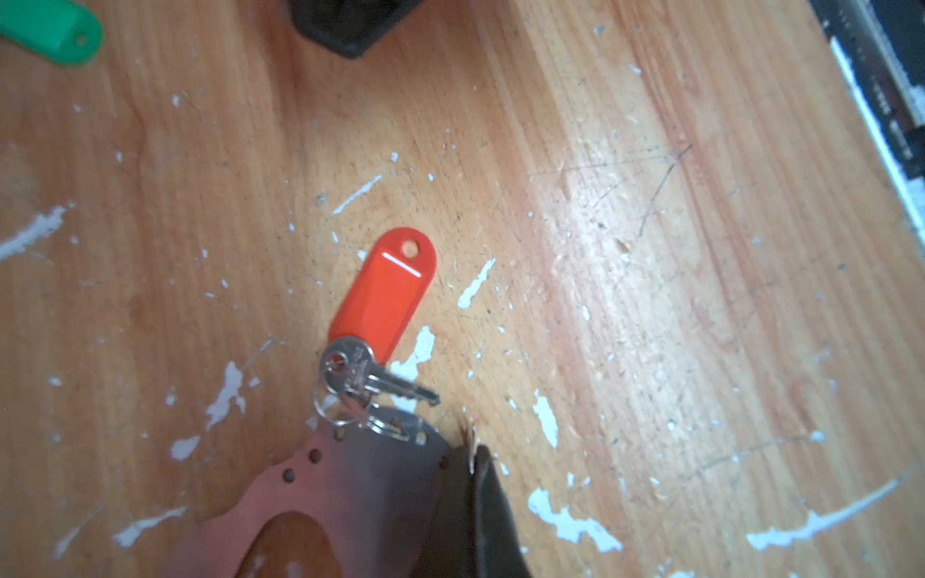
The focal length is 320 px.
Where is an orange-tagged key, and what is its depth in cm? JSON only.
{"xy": [393, 280], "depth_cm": 10.9}
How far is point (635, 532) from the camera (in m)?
0.101
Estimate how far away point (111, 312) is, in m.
0.111
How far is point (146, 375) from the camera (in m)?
0.108
